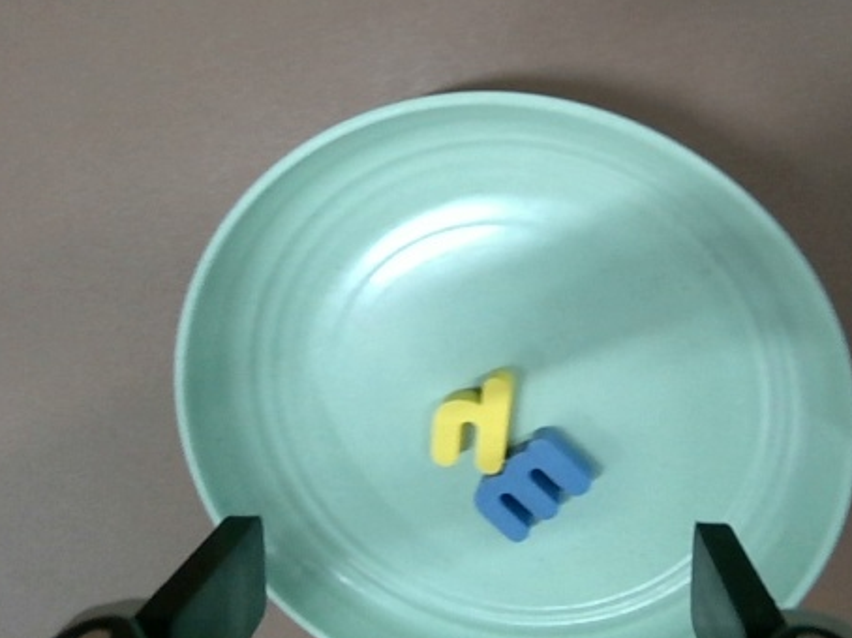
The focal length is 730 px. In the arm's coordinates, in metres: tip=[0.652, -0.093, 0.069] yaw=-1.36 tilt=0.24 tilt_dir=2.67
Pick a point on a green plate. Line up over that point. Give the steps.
Green plate: at (447, 239)
Where the gripper would land: (526, 420)
Error right in the picture ≈ -0.022 m
Error up in the picture ≈ 0.058 m
Picture right, in the arm's axes = (cos(yaw), sin(yaw)) = (cos(-1.36), sin(-1.36)) = (0.209, -0.978)
Picture up, in the arm's axes = (-sin(yaw), cos(yaw)) = (0.978, 0.209)
Move = error right * picture right + error up * picture up = -0.022 * (0.209, -0.978) + 0.058 * (0.978, 0.209) = (0.052, 0.034) m
Target = tip + move = (0.652, -0.093) + (0.052, 0.034) = (0.704, -0.059) m
Length of the move = sqrt(0.052^2 + 0.034^2) = 0.062 m
Already lined up (within 0.02 m)? 0.062 >= 0.02, so no
